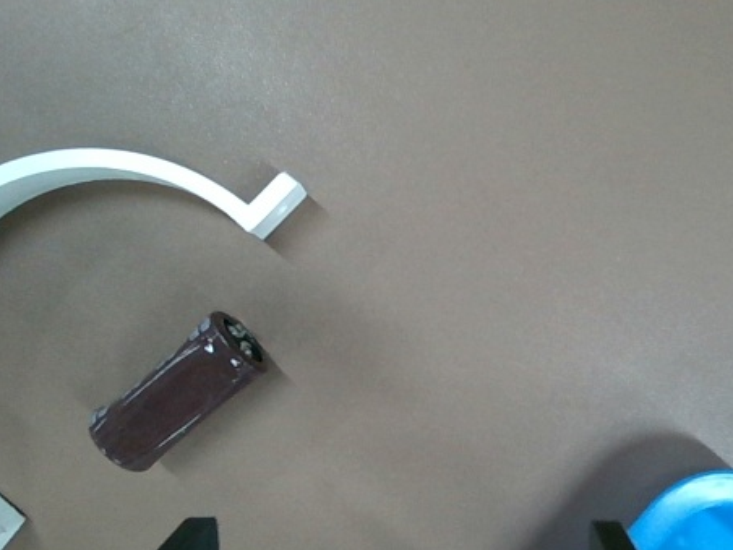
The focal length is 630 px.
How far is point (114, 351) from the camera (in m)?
0.250
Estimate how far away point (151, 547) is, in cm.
25.5
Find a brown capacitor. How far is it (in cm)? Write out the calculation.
Pixel: (219, 359)
Edge pixels: (104, 453), (248, 333)
Size in the image = √((248 − 104)² + (453 − 333)²) = 187 px
Actual size ≈ 6.6 cm
Distance from the camera = focal length × actual size / size in the image = 630 × 6.6 / 187 = 22.2 cm
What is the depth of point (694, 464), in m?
0.262
